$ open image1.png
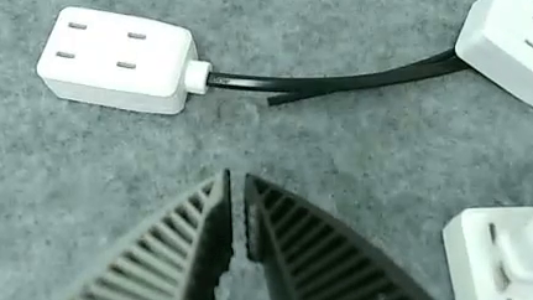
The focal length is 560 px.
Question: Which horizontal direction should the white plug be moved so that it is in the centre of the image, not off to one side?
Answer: right

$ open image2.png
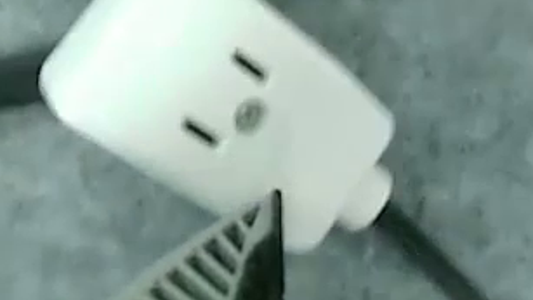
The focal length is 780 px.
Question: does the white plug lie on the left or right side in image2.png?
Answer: left

